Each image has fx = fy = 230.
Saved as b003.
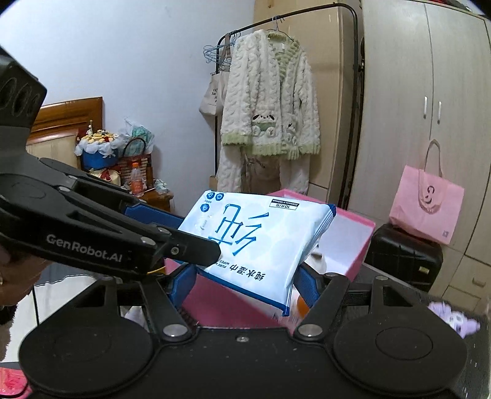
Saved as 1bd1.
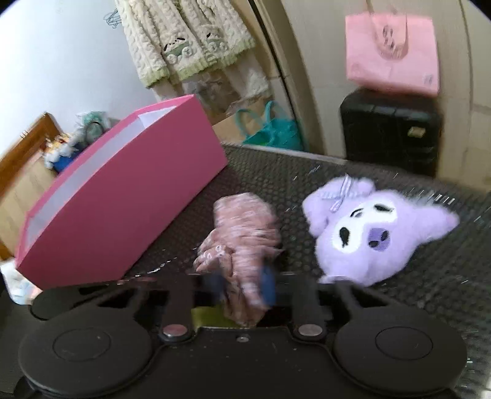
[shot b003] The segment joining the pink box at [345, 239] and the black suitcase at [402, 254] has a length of 58.2 centimeters.
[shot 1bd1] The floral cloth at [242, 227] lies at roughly 14.9 centimeters from the camera.
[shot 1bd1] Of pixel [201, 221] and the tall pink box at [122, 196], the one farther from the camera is pixel [201, 221].
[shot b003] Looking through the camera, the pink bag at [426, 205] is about 71.6 centimeters away.
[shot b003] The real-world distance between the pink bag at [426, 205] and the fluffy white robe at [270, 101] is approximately 82.2 centimeters.
